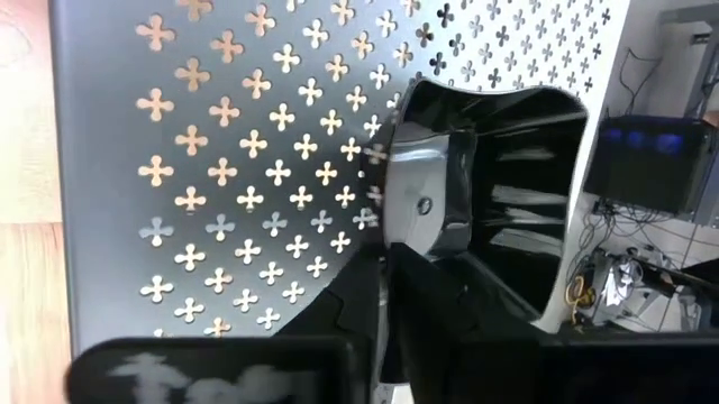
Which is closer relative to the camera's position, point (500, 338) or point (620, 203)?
point (500, 338)

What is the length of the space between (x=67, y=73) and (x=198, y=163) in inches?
1.24

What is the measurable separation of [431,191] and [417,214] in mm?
11

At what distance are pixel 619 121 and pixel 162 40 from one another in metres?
2.66

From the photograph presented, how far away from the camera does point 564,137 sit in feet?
0.42

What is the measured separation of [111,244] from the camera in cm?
8.6

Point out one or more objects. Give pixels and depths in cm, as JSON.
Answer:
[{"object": "square plate", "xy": [494, 191], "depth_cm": 15.0}]

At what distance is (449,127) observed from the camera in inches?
5.60

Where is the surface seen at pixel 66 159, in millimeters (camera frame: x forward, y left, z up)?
(78, 63, 8)

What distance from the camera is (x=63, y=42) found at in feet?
0.24

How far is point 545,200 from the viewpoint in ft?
0.45

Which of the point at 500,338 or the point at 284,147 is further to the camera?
the point at 284,147

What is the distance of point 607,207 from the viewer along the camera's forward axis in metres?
2.38

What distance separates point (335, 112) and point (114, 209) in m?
0.07

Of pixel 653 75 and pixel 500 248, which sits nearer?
pixel 500 248

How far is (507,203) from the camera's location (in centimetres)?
14.8

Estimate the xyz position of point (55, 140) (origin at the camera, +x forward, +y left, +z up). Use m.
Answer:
(0.194, 0.162, 0.031)

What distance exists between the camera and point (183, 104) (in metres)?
0.09
